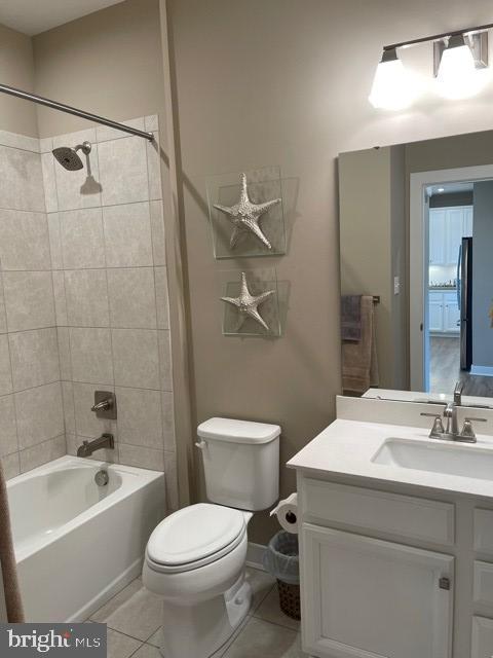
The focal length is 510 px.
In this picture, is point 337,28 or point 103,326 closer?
point 337,28

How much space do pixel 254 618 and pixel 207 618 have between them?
0.29 m

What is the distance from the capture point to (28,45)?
2793 mm

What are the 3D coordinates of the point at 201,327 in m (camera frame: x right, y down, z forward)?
(-0.22, -0.01, 2.55)

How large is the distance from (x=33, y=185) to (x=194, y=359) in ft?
4.35

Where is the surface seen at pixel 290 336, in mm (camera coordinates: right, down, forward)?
(199, 35, 2332)

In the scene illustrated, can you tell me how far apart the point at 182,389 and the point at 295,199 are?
1.09m

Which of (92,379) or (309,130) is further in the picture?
(92,379)

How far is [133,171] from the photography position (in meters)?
2.59

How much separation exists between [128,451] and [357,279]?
5.18ft

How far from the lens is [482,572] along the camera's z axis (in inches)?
59.3

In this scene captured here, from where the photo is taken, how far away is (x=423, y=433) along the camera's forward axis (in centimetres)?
201

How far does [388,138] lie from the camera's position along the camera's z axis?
6.60ft

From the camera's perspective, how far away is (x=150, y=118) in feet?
8.24

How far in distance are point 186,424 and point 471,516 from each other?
150 cm

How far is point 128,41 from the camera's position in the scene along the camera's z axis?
2.52 metres

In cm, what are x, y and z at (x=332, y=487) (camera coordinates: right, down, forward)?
(29, 53, 170)

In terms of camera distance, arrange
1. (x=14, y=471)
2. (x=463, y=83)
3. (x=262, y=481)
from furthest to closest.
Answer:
(x=14, y=471) > (x=262, y=481) > (x=463, y=83)

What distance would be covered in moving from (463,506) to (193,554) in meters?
0.95

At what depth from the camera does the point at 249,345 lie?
243 cm

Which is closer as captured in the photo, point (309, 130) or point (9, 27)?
point (309, 130)

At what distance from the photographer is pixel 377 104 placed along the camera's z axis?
6.40ft

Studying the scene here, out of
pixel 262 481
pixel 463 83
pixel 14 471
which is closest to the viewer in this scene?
pixel 463 83
